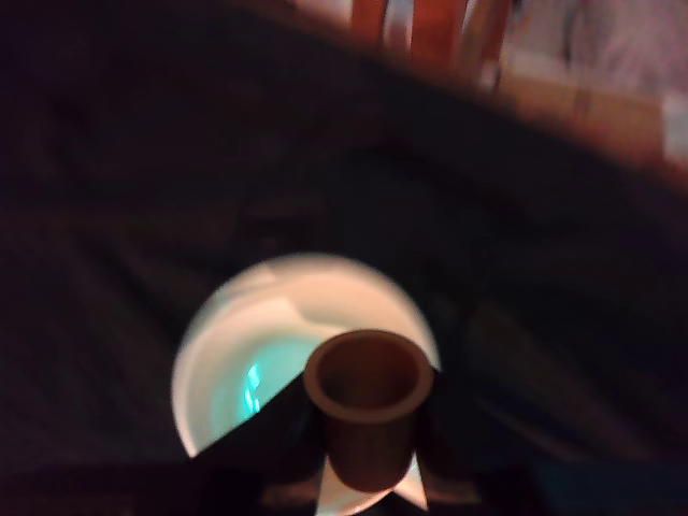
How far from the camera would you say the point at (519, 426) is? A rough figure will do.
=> 23 cm
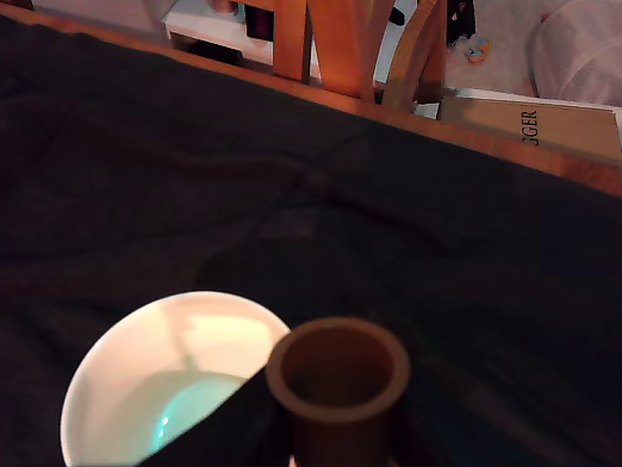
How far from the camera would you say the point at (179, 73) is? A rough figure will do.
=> 41 cm
